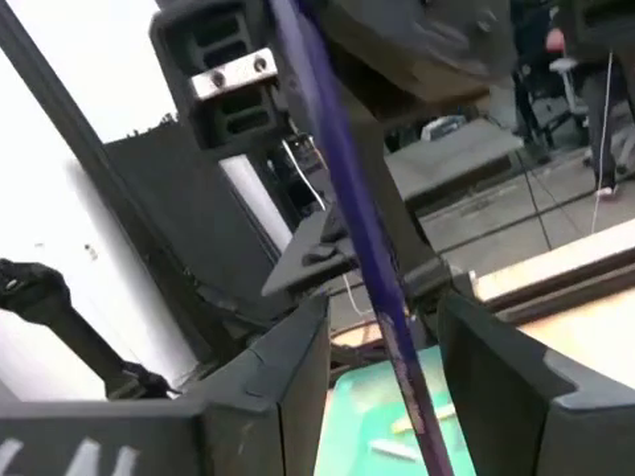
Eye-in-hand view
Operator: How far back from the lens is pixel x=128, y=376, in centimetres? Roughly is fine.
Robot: Approximately 77cm.
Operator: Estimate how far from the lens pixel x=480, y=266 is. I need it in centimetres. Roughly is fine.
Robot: It's roughly 261cm from the lens.
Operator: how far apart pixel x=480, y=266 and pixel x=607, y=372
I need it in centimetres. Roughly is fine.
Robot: I'd say 224cm.
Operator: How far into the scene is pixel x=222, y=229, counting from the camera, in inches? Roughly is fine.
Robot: 137in from the camera.
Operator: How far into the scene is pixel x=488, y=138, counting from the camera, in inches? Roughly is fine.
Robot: The camera is 46in from pixel x=488, y=138.
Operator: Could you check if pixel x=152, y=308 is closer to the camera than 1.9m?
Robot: No.
